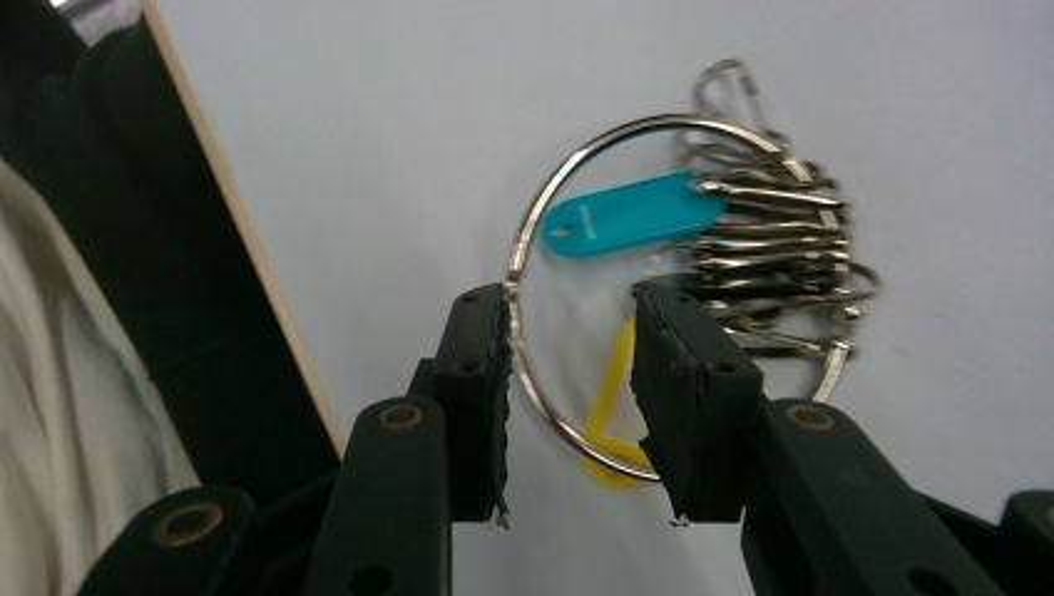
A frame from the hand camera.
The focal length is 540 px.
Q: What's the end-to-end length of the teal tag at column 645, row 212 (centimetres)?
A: 4.6 cm
